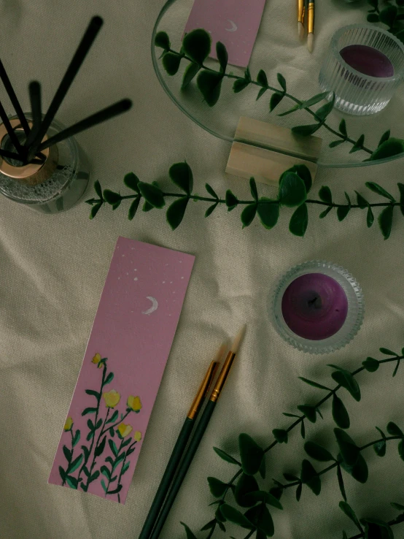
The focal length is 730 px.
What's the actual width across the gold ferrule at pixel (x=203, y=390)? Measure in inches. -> Around 0.2 in
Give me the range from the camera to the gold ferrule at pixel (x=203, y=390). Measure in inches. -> Around 16.7 in
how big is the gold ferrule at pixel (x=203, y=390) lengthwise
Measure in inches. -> Around 1.4 in
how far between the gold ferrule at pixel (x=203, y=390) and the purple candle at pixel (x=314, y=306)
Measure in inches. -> Around 3.2 in
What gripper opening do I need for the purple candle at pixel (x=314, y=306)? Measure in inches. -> Around 1.5 in
